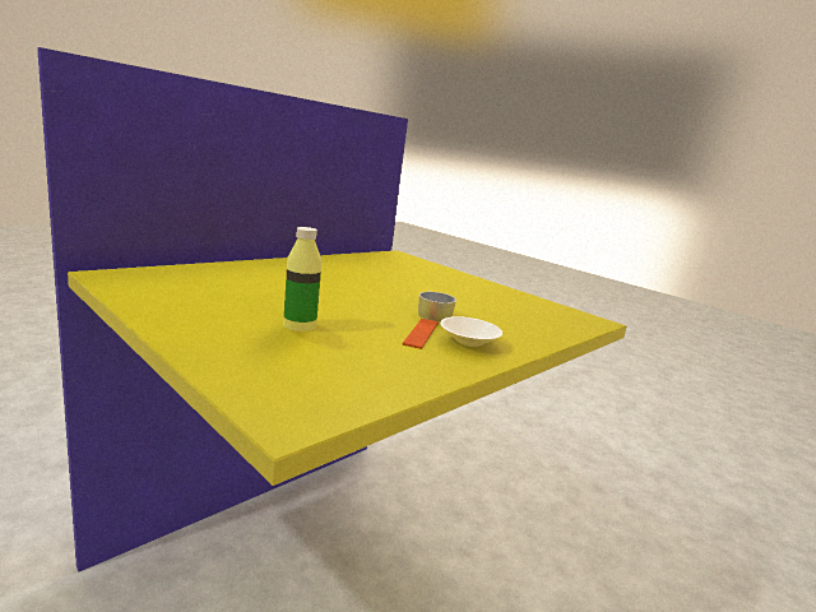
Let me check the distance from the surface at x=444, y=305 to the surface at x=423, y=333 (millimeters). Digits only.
92
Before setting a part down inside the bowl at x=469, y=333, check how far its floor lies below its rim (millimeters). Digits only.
23
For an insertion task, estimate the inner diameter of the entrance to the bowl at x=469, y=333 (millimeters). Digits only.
95
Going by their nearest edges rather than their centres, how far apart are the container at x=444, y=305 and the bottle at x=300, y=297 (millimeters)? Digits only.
204
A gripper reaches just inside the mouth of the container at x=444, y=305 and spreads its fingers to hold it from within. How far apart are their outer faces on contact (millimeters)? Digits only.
64
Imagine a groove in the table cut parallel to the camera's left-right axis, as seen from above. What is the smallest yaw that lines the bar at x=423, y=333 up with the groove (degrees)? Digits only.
76
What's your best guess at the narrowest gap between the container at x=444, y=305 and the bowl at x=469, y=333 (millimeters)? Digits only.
41
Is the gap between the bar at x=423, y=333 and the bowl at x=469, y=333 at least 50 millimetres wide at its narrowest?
no
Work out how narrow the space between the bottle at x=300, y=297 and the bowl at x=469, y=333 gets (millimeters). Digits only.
202
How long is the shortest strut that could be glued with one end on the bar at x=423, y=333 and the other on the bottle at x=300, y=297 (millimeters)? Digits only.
144
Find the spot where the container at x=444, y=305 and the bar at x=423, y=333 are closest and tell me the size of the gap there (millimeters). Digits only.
8
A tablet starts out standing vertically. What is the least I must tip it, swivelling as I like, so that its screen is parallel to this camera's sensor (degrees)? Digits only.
17
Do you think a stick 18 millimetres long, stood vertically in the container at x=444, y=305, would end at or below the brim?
yes
